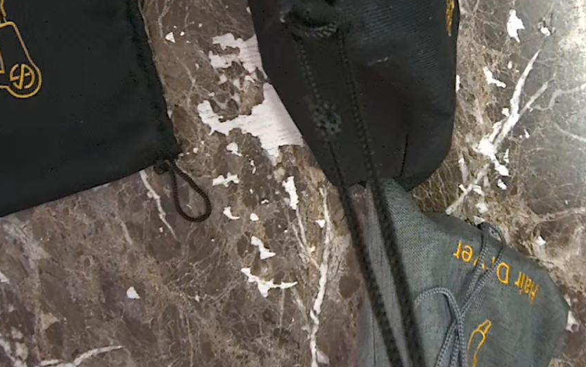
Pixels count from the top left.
Is the point at (301, 140) or is the filled grey pouch at (493, 326) the farther one from the camera? The point at (301, 140).
From this vantage point, how far off is the point at (573, 312) in m? Roughly 0.325 m.
Estimate the camera's range to the point at (210, 14). (Unit: m) Roughly 0.357 m.
Is the point at (206, 162) located more distant from the camera compared to the point at (544, 72)? Return a boolean. True
how far away is the point at (568, 19) from the camera in this shot
(Unit: m) Roughly 0.281 m.
